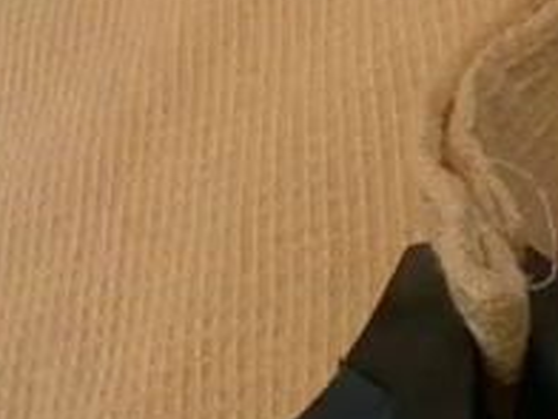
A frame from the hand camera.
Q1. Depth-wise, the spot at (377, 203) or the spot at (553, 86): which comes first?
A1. spot at (553, 86)

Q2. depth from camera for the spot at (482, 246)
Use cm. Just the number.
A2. 9.6

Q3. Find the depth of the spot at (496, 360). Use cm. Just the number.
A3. 8.2

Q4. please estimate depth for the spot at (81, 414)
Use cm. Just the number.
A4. 17.0

